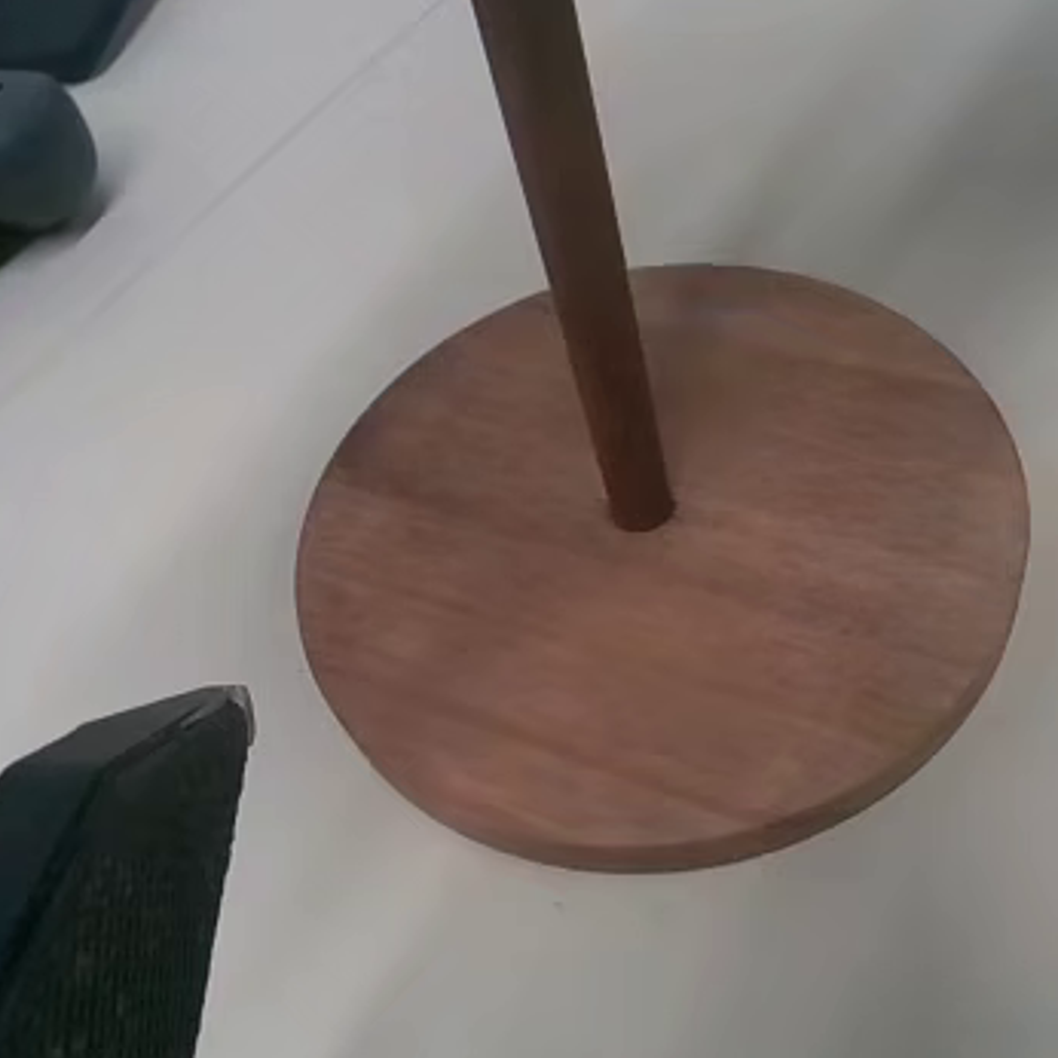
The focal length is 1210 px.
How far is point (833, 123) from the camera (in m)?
0.301
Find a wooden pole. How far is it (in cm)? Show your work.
Pixel: (558, 181)
Endpoints: (526, 207), (609, 186)
Apparent size = sqrt((609 - 526)^2 + (207 - 186)^2) = 86 px
Physical size: about 1.2 cm
Depth = focal length * physical size / apparent size = 1210 * 1.2 / 86 = 16.9 cm
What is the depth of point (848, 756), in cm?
19.3
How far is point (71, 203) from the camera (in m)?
0.341
